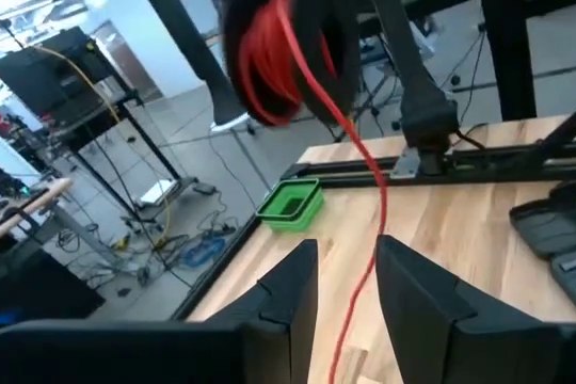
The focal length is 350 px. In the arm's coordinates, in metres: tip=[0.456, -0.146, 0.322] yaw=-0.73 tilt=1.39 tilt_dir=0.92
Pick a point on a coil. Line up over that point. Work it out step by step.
Coil: at (278, 53)
Going straight down, the gripper lands: below the image
Offset right in the image ≈ -0.007 m
Offset up in the image ≈ 0.069 m
Image right, in the arm's axes = (cos(yaw), sin(yaw)) = (cos(-0.73), sin(-0.73)) = (0.745, -0.667)
Image up, in the arm's axes = (-sin(yaw), cos(yaw)) = (0.667, 0.745)
Move = offset right × image right + offset up × image up = -0.007 × (0.745, -0.667) + 0.069 × (0.667, 0.745) = (0.041, 0.056) m
Goal = tip + move = (0.456, -0.146) + (0.041, 0.056) = (0.497, -0.090) m
Length of the move = √(0.041² + 0.056²) = 0.069 m
Lined up before moving (within 0.02 m)? 0.069 ≥ 0.02, so no
